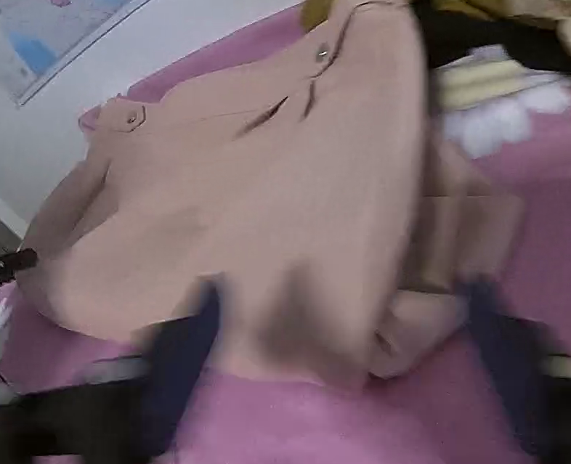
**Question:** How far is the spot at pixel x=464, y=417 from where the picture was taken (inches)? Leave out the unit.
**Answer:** 6.0

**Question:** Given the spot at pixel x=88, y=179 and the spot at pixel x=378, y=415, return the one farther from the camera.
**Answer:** spot at pixel x=88, y=179

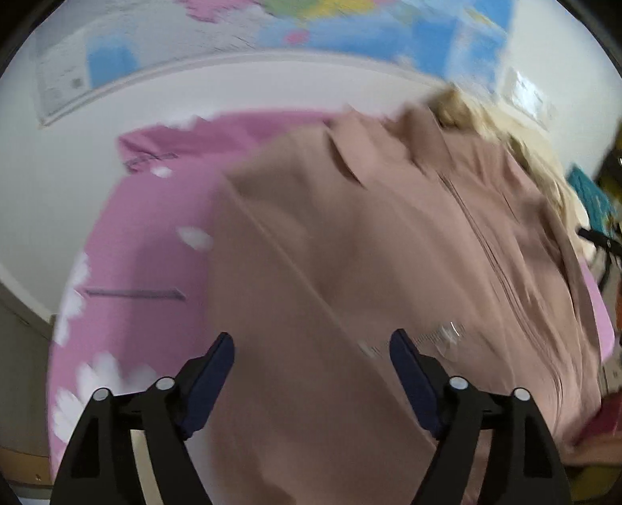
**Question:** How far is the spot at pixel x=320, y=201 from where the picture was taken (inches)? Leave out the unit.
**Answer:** 8.7

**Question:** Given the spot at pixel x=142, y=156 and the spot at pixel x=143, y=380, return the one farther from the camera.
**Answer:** spot at pixel x=142, y=156

